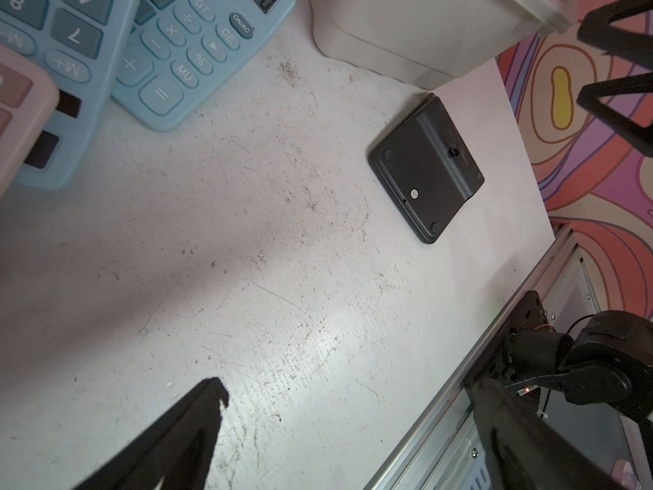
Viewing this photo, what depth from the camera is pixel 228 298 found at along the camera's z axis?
20.5 cm

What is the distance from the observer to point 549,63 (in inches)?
16.92

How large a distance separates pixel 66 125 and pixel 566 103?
0.63 meters

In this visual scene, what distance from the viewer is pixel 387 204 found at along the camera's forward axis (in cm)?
28.6

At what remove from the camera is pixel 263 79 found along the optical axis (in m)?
0.23

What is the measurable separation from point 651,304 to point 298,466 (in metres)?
0.65

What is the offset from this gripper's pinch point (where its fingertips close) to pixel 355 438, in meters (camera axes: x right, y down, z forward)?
(0.019, 0.109, 0.145)

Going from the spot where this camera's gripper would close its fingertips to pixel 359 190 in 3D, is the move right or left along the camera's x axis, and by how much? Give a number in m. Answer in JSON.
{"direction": "right", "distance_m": 0.027}

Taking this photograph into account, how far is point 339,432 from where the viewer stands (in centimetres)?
23.4

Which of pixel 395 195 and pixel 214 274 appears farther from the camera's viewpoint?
pixel 395 195

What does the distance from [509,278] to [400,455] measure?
10.55 inches

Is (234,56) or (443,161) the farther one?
(443,161)

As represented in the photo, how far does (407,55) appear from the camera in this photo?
0.866ft

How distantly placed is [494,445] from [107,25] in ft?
0.80

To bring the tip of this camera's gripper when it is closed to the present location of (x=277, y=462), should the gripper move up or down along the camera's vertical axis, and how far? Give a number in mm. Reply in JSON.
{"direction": "down", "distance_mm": 102}

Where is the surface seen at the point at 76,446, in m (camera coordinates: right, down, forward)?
(-0.137, 0.104, 0.163)

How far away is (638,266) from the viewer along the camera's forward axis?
0.44 meters

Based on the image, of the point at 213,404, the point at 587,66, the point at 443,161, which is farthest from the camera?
the point at 587,66

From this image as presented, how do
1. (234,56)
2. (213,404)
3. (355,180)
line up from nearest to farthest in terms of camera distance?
(213,404)
(234,56)
(355,180)

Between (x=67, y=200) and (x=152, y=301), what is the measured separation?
0.07m

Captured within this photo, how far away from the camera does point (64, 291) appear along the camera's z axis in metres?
0.17

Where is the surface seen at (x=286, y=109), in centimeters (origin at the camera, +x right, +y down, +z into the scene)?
(-3.4, -11.2, 24.2)

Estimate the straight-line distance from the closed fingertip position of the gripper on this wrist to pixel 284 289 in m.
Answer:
0.14

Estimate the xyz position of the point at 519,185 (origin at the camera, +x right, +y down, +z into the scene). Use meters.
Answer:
(0.312, -0.090, 0.419)

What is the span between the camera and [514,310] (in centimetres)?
36.6

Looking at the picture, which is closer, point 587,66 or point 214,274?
point 214,274

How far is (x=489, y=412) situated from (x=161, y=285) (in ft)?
0.63
